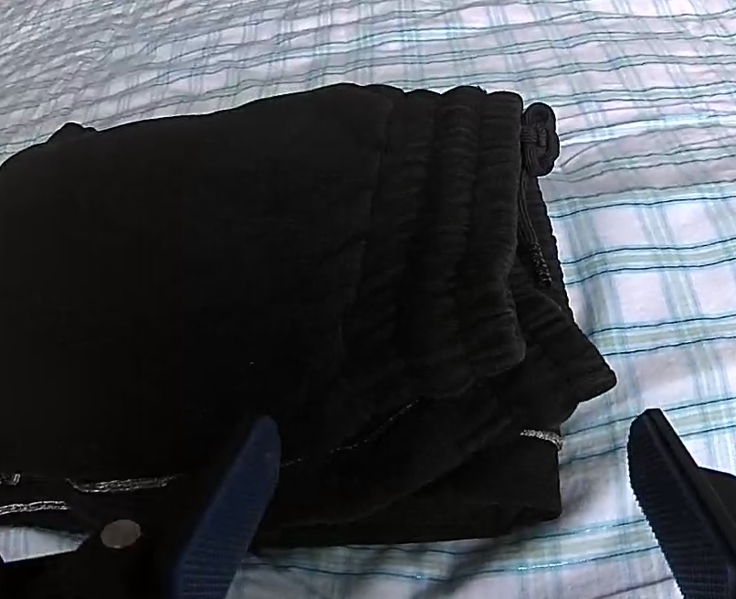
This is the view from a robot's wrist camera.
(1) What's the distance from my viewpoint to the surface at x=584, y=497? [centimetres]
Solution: Approximately 15.9 centimetres.
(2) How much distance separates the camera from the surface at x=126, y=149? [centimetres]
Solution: 22.5 centimetres, roughly.
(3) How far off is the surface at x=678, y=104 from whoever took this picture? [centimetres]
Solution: About 27.3 centimetres.
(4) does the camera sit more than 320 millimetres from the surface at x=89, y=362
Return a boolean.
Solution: False
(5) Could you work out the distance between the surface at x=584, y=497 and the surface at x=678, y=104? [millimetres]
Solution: I'd say 236 millimetres.
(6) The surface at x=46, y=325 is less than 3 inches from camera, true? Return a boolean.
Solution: False
